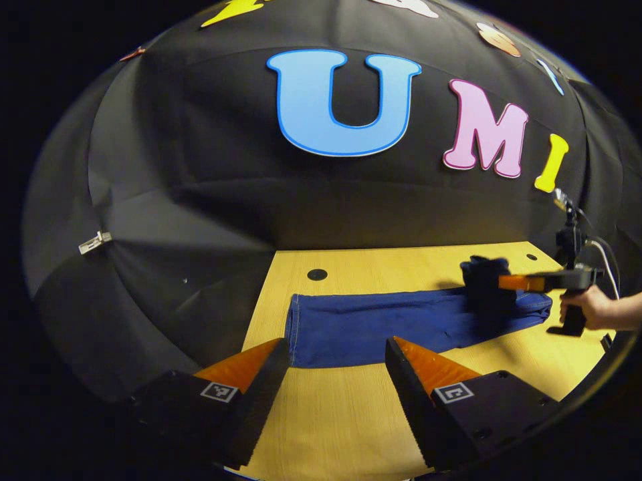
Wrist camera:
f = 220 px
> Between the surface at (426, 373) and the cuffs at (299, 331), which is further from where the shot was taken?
The cuffs at (299, 331)
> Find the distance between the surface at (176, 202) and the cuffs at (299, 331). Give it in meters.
0.485 metres
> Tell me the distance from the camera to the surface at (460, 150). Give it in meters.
0.421 metres
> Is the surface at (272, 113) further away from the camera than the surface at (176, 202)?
No
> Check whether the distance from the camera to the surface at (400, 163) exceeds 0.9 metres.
No
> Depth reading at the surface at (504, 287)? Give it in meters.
0.297 metres
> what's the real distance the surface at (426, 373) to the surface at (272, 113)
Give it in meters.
0.517 metres
